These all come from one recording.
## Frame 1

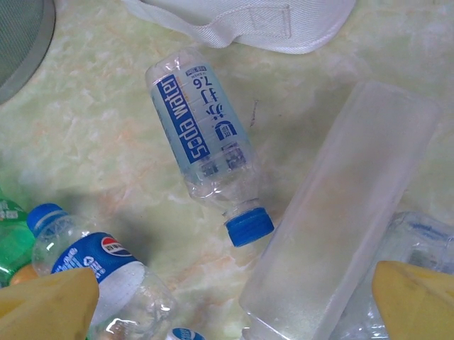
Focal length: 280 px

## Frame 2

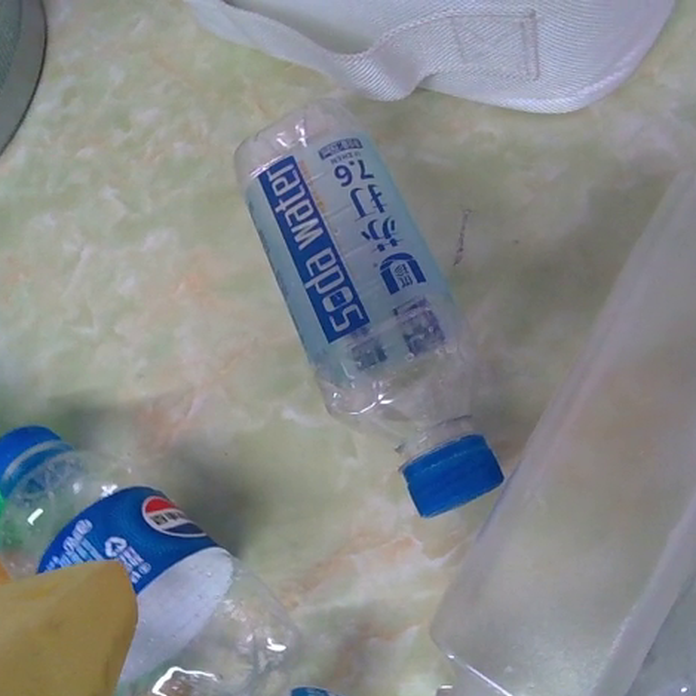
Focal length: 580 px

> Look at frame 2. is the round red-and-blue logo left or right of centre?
left
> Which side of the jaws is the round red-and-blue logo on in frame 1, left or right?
left
